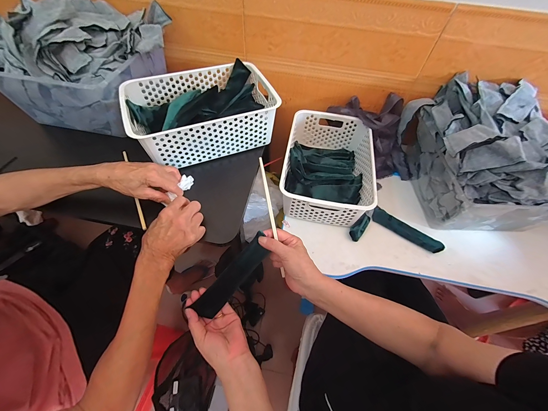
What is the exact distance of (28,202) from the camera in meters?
0.417

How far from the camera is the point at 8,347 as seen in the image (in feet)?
1.211

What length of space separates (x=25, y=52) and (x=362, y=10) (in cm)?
72.8

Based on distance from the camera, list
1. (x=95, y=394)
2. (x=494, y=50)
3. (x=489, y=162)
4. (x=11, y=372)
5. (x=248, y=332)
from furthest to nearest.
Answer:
1. (x=248, y=332)
2. (x=494, y=50)
3. (x=489, y=162)
4. (x=11, y=372)
5. (x=95, y=394)

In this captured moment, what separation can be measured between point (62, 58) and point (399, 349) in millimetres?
867

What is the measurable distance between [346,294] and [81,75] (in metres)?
0.710

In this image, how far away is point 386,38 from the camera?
0.557 meters

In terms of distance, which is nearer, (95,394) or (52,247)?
(95,394)

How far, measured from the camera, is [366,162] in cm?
59.6

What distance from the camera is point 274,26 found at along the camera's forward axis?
0.573 metres

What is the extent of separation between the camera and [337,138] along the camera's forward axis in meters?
0.704

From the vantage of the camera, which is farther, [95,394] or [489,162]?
[489,162]

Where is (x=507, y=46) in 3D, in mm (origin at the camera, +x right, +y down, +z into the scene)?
(544, -370, 544)

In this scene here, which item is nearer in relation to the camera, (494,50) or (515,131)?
(515,131)

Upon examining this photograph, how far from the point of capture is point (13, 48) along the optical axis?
49.3 centimetres

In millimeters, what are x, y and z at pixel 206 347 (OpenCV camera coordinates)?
(-109, 231, 379)

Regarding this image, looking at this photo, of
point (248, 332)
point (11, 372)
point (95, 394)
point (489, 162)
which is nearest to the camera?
point (95, 394)

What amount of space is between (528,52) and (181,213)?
0.862 m

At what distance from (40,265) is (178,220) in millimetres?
1036

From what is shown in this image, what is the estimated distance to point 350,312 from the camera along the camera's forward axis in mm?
381

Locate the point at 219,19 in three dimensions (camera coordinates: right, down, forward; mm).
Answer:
(-136, -464, 582)

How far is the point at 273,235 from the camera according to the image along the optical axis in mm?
418

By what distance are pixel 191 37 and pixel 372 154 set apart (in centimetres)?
56.6
